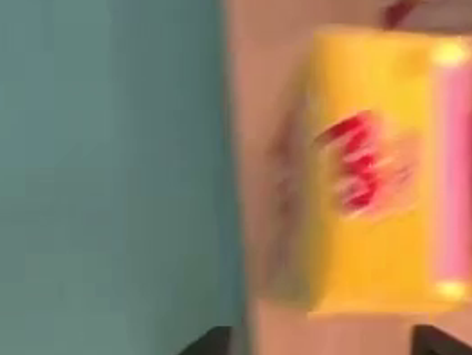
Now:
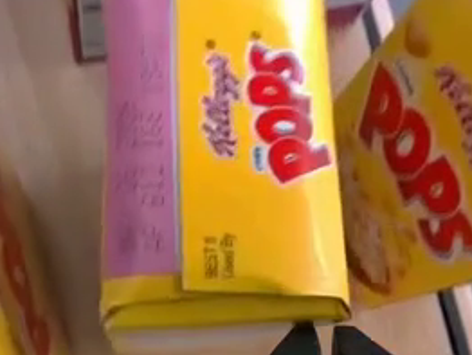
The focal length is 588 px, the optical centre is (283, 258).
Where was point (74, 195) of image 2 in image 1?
hidden
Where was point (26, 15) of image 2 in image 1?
[357, 0]
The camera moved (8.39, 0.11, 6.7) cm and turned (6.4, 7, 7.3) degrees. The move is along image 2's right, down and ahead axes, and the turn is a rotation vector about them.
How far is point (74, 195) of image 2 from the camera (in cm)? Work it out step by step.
In image 1: hidden, so can't triangulate
Depth: about 21.1 cm
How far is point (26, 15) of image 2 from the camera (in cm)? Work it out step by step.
In image 1: (357, 0)
Lens distortion: small
Corrected for the turn = (357, 0) rotated by (-6.4, -7, -7.3) degrees = (256, 73)
Disparity in x = 256 - 26 = 230 px
Pixels from centre = 256 - 283 = -27 px
Depth = (focal length * move right - pixels from centre * move ahead) / disparity = (588 * 8.39 - (-27) * 6.7) / 230 = (4933.32 - (-180.9)) / 230 = 5114.22 / 230 = 22.2 cm
